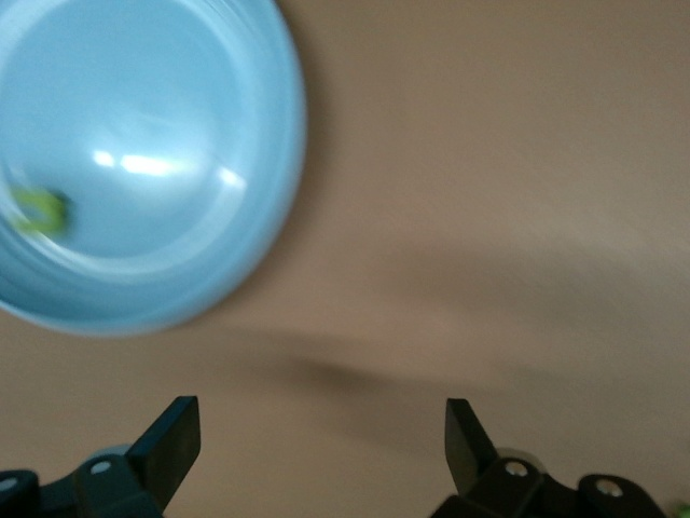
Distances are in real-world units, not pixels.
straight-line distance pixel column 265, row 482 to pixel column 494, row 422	12.9 centimetres
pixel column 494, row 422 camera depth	21.9 centimetres
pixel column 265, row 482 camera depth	22.9 centimetres
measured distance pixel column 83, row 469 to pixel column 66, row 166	17.0 centimetres
